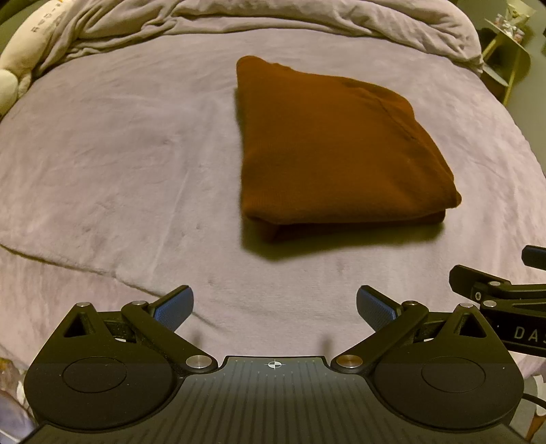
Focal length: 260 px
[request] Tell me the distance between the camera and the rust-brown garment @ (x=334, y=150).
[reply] 8.5 inches
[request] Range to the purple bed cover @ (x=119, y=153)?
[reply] 10.8 inches
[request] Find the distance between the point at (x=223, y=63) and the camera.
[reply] 15.1 inches
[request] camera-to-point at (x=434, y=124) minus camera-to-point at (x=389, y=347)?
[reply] 10.7 inches
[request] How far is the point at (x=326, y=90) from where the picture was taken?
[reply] 11.0 inches
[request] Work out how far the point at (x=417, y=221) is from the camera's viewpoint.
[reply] 9.5 inches
